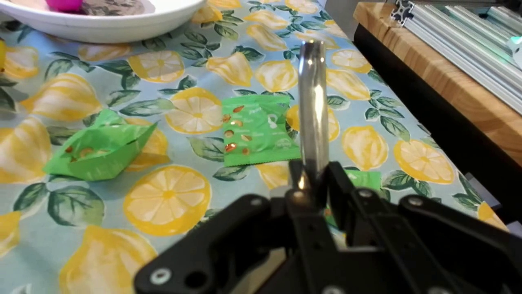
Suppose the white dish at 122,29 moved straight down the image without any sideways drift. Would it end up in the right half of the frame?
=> No
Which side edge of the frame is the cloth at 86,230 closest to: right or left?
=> Left
